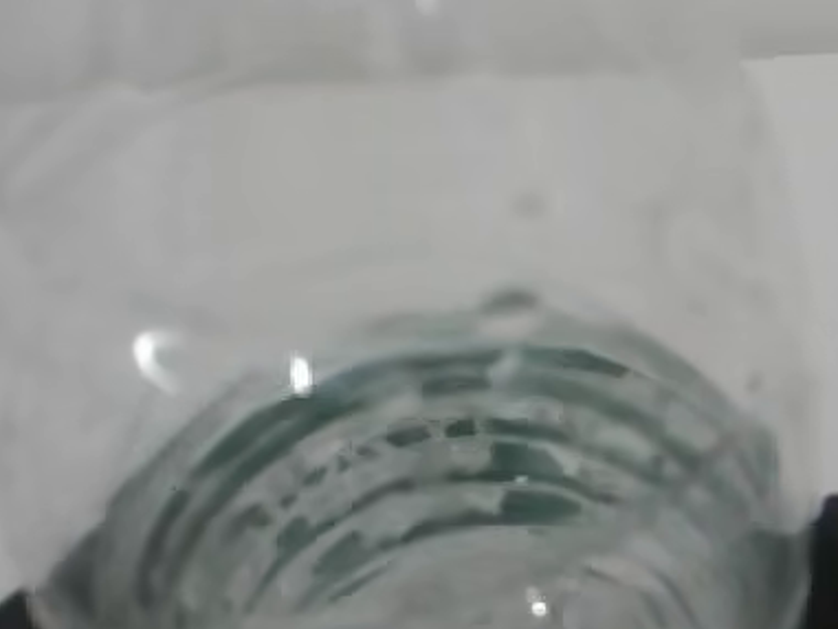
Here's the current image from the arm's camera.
Question: Determine if the end effector, advanced 15cm along its pointing direction, would still be short of the bottle.
Options: No | Yes
Answer: Yes

Question: Quick one: lateral offset from the jaws to the bottle?
Options: 4.4cm right | 4.4cm left
Answer: 4.4cm left

